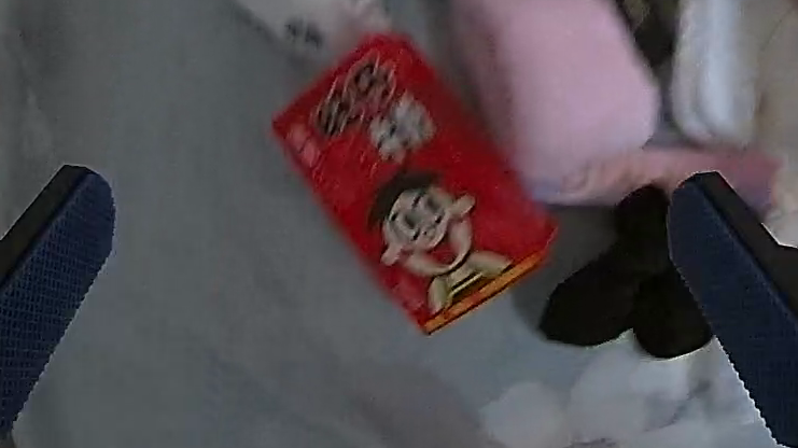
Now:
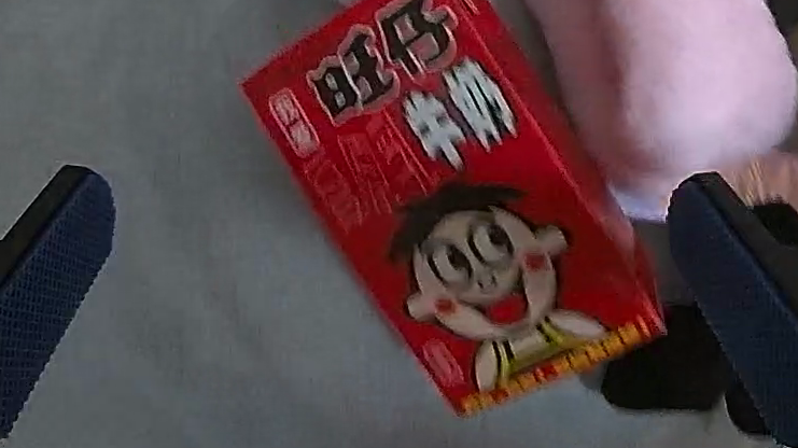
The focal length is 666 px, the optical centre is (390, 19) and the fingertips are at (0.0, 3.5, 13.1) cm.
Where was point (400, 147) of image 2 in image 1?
[367, 154]
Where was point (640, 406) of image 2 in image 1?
[569, 338]
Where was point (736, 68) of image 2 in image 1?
[601, 89]
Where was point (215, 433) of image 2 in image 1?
[257, 367]
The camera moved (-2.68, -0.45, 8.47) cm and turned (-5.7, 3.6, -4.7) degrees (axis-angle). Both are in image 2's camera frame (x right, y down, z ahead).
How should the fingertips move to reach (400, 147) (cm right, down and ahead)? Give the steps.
Match in image 1: (367, 154)
Lens distortion: small
Corrected for the turn = (367, 154) rotated by (5.7, -3.6, 4.7) degrees = (317, 83)
Disparity in x = 317 - 400 = -83 px
Pixels from centre = 317 - 390 = -73 px
Depth = (focal length * move right - pixels from centre * move ahead) / disparity = (666 * (-2.68) - (-73) * 8.47) / (-83) = (-1784.88 - (-618.31)) / (-83) = -1166.57 / (-83) = 14.1 cm
Right of the camera = (x - centre x) * depth / focal length = (400 - 390) * 14.1 / 666 = 0.2 cm
Down from the camera = (y - centre y) * depth / focal length = (147 - 19) * 14.1 / 666 = 2.7 cm
Offset = (right, down, depth) - fingertips = (0.2, 2.7, 14.1) - (0.0, 3.5, 13.1) = (0.2, -0.8, 1.0) cm
Between the fingers? maybe
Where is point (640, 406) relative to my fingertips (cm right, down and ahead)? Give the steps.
Match in image 1: (569, 338)
Lens distortion: too large to triangulate
Depth ~ 14.7 cm
Right of the camera ~ 6.7 cm
Down from the camera ~ 10.3 cm
Offset = (right, down, depth) - fingertips = (6.7, 10.3, 14.7) - (0.0, 3.5, 13.1) = (6.7, 6.8, 1.6) cm
Between the fingers? no
